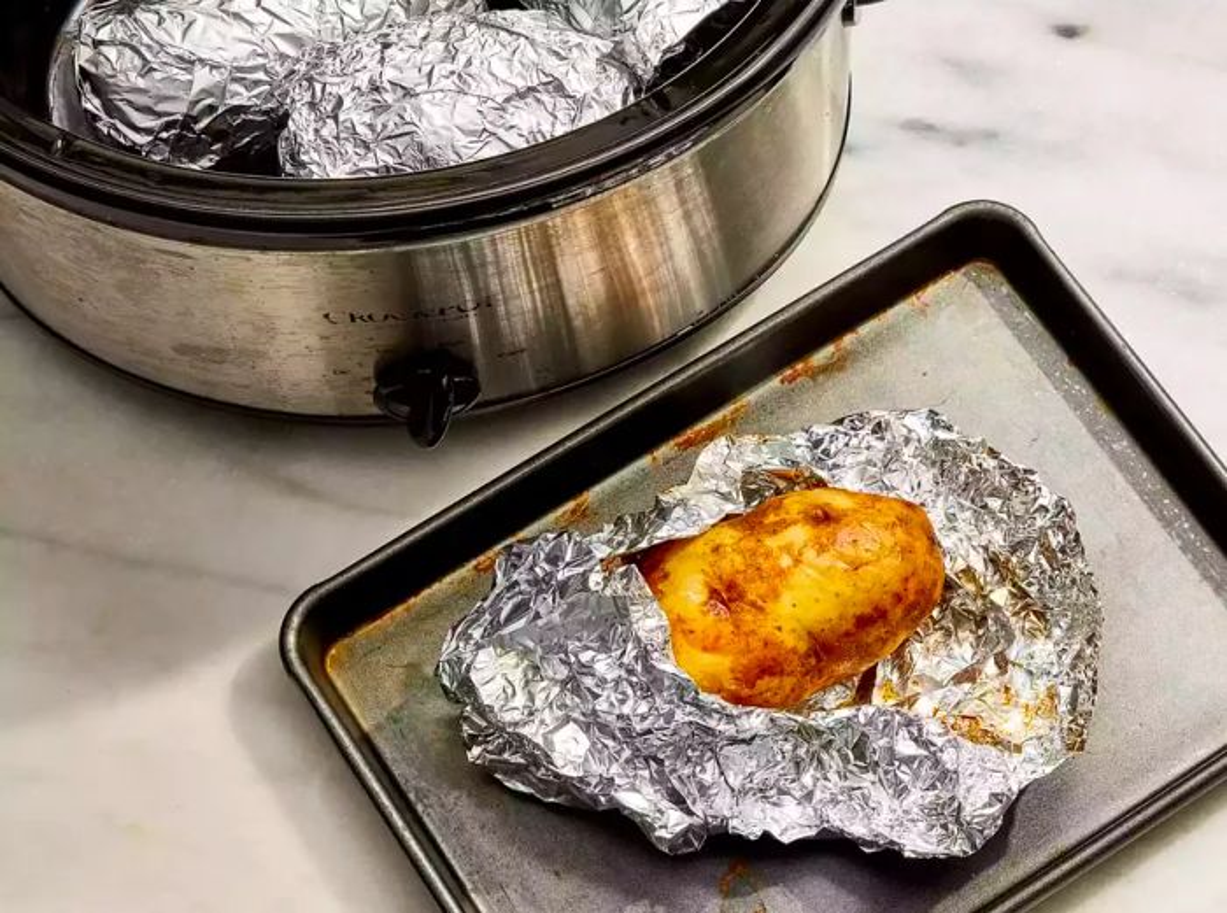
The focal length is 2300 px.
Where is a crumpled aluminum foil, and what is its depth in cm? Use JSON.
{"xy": [831, 754], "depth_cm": 81.9}
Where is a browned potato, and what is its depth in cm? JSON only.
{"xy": [794, 591], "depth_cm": 80.5}
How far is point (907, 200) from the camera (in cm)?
98.8
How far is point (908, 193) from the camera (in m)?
0.989
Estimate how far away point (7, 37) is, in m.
0.869
